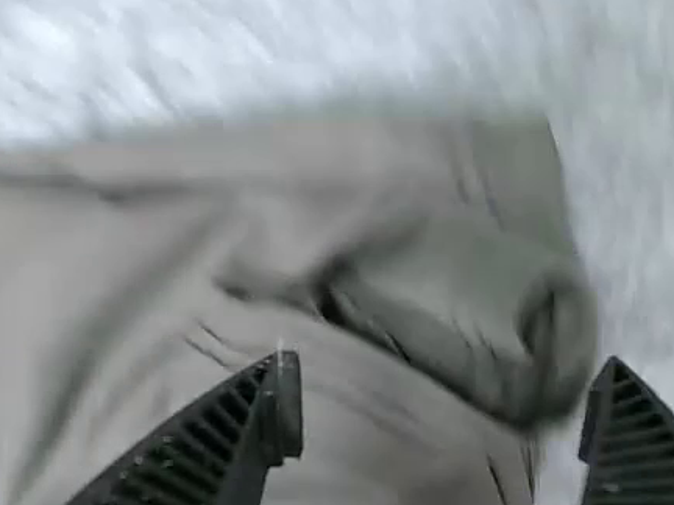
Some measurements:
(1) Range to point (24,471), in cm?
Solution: Point (24,471) sits about 23.3 centimeters away.
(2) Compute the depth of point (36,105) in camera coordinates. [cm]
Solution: I'd say 20.7 centimeters.
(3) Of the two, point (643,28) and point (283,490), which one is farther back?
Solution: That's point (283,490).
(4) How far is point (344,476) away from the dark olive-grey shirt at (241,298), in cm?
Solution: My estimate is 7.2 centimeters.
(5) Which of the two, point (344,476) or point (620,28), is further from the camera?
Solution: Point (344,476) is farther.
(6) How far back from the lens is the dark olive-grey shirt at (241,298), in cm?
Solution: 22.7 centimeters or so.
